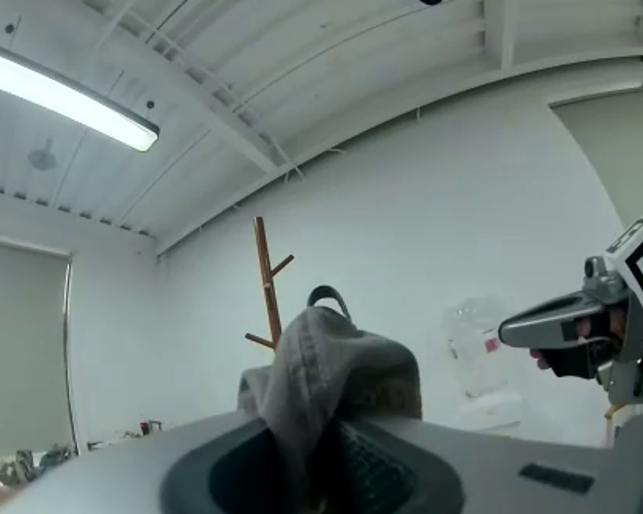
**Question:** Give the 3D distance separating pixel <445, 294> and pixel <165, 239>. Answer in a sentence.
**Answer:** Measured point to point, pixel <445, 294> and pixel <165, 239> are 287 cm apart.

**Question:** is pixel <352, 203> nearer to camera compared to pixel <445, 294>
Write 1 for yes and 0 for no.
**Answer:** 0

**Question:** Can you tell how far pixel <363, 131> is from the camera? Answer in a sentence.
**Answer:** Seen from the camera, pixel <363, 131> lies at a depth of 184 cm.

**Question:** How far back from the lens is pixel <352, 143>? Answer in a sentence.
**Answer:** Relative to the camera, pixel <352, 143> sits at a depth of 198 cm.

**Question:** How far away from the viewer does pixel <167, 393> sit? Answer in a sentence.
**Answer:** From the viewpoint of this photo, pixel <167, 393> is 198 cm away.

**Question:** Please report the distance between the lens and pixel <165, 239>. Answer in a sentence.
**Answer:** Pixel <165, 239> is at a depth of 250 cm.

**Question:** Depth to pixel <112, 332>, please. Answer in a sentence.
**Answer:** The distance from the camera to pixel <112, 332> comes out to 177 cm.

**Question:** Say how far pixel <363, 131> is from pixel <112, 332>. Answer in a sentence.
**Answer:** The real-world distance between pixel <363, 131> and pixel <112, 332> is approximately 297 cm.

